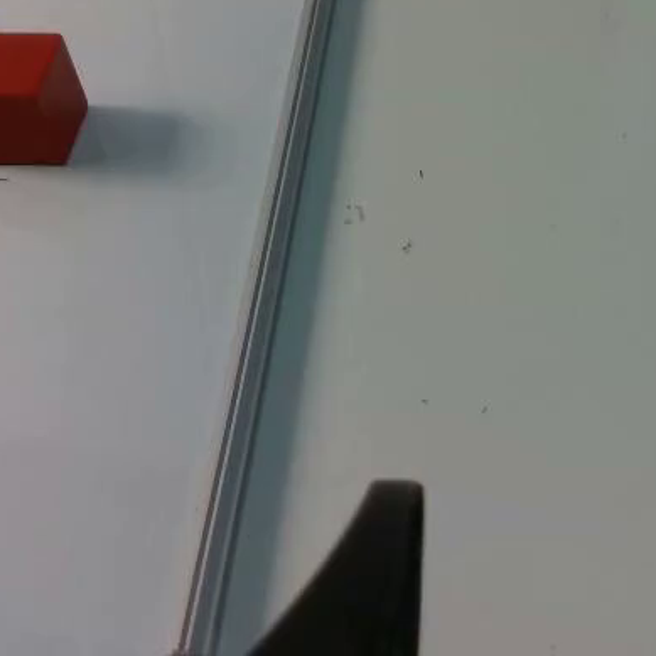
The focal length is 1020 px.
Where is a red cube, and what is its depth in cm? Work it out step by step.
Location: (14, 100)
Edges: (12, 34), (12, 164)
Apparent size = 164 − 34 = 130 px
True size ≈ 6.6 cm
Distance = focal length × true size ÷ apparent size = 1020 × 6.6 ÷ 130 = 51.8 cm
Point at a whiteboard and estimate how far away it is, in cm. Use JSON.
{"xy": [88, 284], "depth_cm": 49.5}
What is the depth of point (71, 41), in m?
0.62
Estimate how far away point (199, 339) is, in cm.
47.2
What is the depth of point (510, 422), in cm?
44.5
